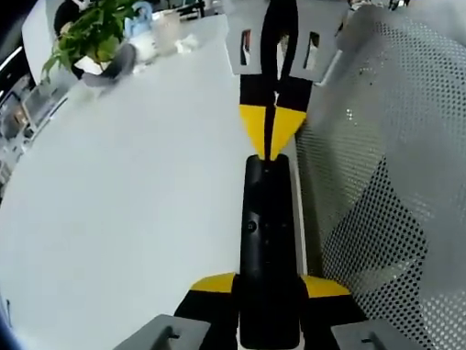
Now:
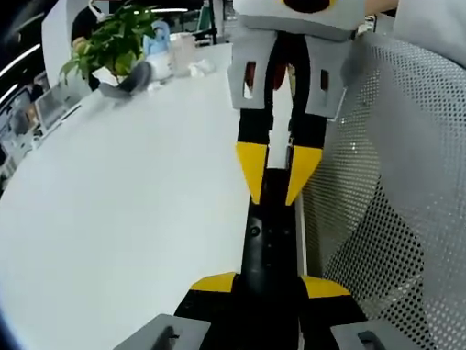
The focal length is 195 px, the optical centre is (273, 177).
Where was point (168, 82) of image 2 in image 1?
[154, 62]
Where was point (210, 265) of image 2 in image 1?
[210, 261]
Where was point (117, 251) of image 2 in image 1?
[117, 253]
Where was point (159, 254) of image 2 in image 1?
[158, 254]
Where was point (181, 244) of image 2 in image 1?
[179, 241]
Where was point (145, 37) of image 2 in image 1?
[126, 19]
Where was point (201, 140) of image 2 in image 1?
[191, 122]
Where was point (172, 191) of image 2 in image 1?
[165, 183]
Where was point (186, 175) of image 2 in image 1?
[178, 164]
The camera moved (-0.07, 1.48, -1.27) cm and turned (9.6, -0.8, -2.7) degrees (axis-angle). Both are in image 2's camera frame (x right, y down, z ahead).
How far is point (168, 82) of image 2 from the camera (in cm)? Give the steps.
Match in image 1: (154, 62)
Lens distortion: too large to triangulate
Depth by eye: about 46.2 cm
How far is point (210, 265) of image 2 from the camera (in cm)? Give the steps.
Match in image 1: (210, 261)
Lens distortion: too large to triangulate
Depth by eye: about 13.1 cm
